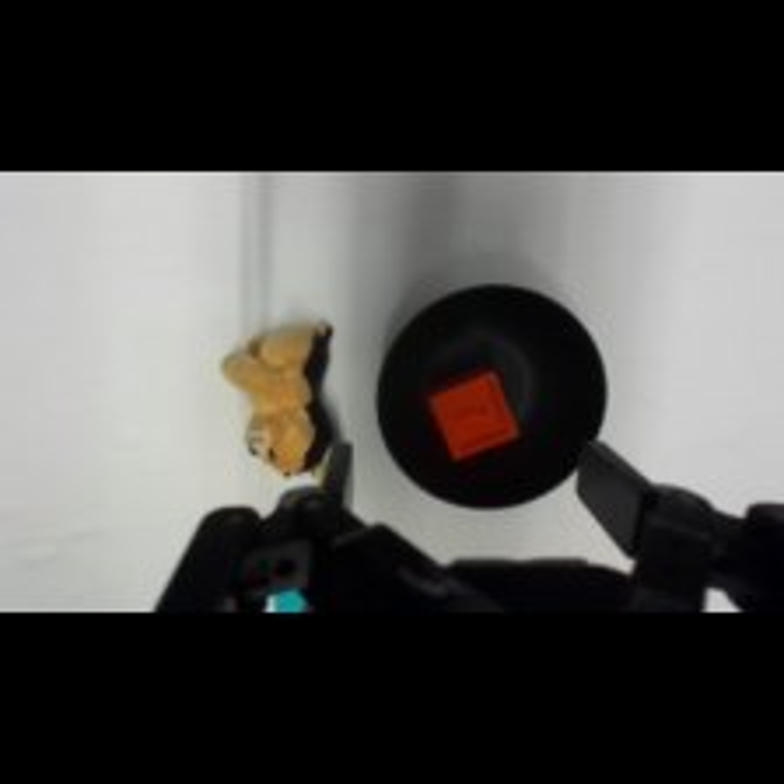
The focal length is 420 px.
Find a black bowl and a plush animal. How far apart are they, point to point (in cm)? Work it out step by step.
Black bowl: pixel (547, 369), depth ≈ 36.4 cm
Plush animal: pixel (281, 372), depth ≈ 32.7 cm
Gap across the image ≈ 21.9 cm
Depth gap = 36.4 − 32.7 = 3.7 cm
Total distance = √(gap across the image² + depth gap²) = √(21.9² + 3.7²) = 22.2 cm
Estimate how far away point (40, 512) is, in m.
0.409
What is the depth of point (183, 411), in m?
0.391
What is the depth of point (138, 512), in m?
0.409
